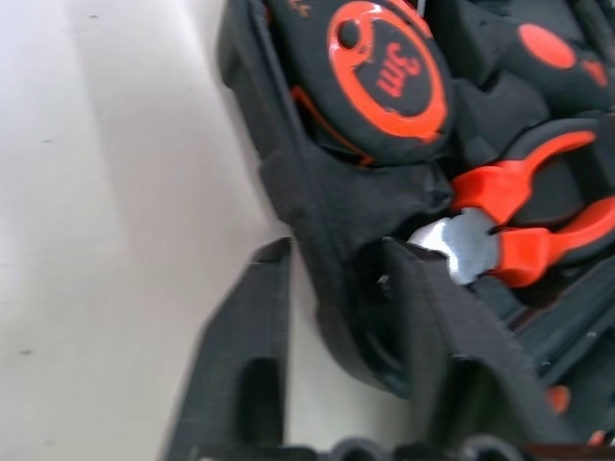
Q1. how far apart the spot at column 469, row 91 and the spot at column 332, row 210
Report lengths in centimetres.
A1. About 6.5 centimetres

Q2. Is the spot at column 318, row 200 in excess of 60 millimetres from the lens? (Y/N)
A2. Y

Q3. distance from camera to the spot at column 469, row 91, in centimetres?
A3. About 12.0 centimetres

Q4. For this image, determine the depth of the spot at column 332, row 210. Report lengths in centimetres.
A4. About 9.4 centimetres

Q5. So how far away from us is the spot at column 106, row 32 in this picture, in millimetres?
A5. About 108 millimetres

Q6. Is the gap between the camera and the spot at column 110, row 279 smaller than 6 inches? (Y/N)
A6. Y

